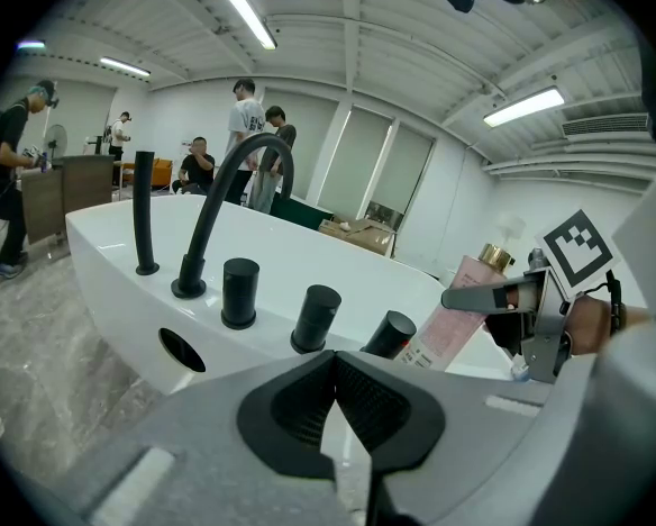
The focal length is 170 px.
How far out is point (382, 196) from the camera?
3083 millimetres

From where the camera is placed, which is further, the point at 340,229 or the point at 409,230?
the point at 409,230

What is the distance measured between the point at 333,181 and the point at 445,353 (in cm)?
335.8

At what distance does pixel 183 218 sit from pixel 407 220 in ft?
10.946

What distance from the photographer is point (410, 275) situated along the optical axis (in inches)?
33.68

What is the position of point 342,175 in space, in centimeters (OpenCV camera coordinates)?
(25.5, -166.5, 302.6)

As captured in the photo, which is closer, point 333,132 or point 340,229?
point 340,229

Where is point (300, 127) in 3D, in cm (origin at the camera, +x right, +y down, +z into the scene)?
(-55.5, -261.3, 276.9)

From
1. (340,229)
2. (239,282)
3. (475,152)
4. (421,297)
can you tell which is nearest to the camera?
(239,282)

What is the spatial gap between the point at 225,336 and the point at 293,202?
2.560 meters

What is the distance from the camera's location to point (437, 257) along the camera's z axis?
3.172 meters

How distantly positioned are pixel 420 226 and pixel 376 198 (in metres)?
1.036

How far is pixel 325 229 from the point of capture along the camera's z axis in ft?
5.721

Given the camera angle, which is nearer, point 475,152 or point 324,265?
point 324,265

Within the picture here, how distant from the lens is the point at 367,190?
3.001 metres

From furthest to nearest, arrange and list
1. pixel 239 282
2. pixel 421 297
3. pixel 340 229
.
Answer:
pixel 340 229 > pixel 421 297 > pixel 239 282

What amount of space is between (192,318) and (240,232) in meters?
0.760

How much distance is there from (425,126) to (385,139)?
0.838m

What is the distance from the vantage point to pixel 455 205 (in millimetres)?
2787

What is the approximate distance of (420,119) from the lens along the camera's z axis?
238.3cm

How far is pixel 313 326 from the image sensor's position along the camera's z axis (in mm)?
184

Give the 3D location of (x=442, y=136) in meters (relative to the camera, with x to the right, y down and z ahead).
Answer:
(2.151, -2.463, 2.421)

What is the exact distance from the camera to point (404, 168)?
284.0 cm
